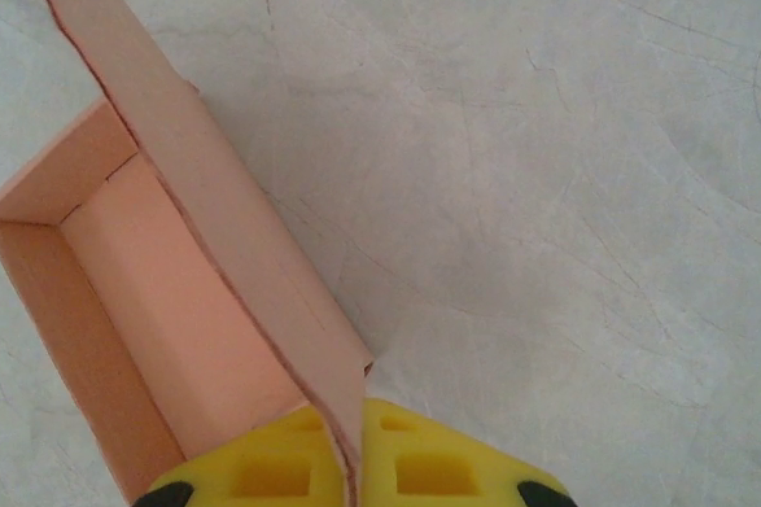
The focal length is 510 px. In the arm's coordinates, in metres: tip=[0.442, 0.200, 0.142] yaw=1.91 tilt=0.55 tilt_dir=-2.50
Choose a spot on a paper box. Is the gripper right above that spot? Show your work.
Paper box: at (183, 300)
Where the gripper would land: (406, 337)
Error right in the image ~ -0.103 m
Error up in the image ~ 0.016 m
Image right, in the arm's axes = (cos(yaw), sin(yaw)) = (cos(1.91), sin(1.91)) = (-0.333, 0.943)
Image up, in the arm's axes = (-sin(yaw), cos(yaw)) = (-0.943, -0.333)
Move = error right * image right + error up * image up = -0.103 * (-0.333, 0.943) + 0.016 * (-0.943, -0.333) = (0.019, -0.102) m
Goal = tip + move = (0.442, 0.200) + (0.019, -0.102) = (0.461, 0.098) m
Length of the move = sqrt(0.019**2 + (-0.102)**2) = 0.104 m
Lined up (within 0.02 m)? 0.104 >= 0.02, so no
